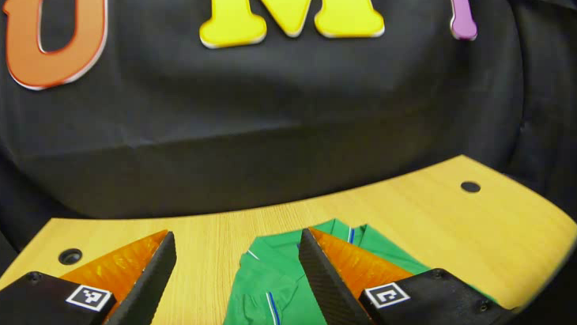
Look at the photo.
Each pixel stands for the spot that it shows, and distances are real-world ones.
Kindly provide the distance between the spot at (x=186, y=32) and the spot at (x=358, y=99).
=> Around 329 mm, point to point.
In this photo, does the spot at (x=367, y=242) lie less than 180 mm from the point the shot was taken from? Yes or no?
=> No
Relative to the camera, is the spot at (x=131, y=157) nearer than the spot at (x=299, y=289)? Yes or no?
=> No
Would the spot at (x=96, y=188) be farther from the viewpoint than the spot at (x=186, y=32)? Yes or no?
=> Yes
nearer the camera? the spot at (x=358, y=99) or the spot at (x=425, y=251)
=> It's the spot at (x=425, y=251).
